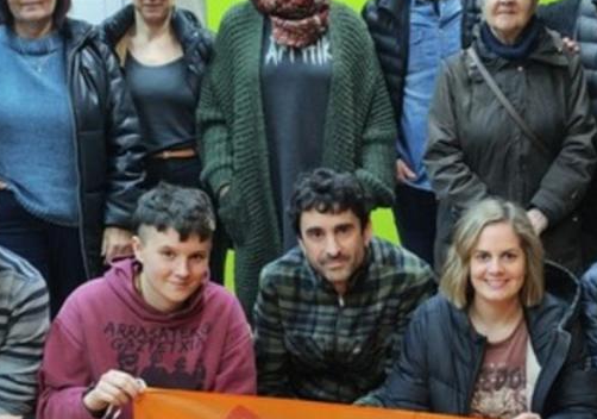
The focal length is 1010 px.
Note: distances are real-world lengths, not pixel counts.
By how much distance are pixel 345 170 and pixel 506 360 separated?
2.72ft

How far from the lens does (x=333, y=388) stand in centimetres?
255

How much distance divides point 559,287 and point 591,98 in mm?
671

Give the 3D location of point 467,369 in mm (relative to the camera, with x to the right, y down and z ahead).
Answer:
(386, 364, 2261)

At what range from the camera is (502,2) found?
2.68m

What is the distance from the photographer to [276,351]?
2527mm

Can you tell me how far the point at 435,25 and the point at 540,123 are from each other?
1.62 feet

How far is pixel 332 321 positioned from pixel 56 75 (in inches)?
39.7

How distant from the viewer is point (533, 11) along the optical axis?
274 centimetres

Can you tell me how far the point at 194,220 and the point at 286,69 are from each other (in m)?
0.77

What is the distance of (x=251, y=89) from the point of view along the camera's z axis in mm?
2850

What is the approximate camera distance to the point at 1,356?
7.90 feet

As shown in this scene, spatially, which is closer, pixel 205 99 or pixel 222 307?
pixel 222 307

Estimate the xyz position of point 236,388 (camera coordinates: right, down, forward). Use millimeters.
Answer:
(-142, 412, 2335)

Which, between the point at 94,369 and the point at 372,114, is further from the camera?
the point at 372,114

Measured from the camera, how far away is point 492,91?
8.99ft

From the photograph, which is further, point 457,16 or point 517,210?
point 457,16

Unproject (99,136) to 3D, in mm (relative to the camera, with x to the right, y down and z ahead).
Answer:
(-526, -193, 2808)

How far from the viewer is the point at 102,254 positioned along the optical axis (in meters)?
2.90

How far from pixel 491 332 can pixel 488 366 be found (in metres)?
0.08

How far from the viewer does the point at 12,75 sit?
9.21ft
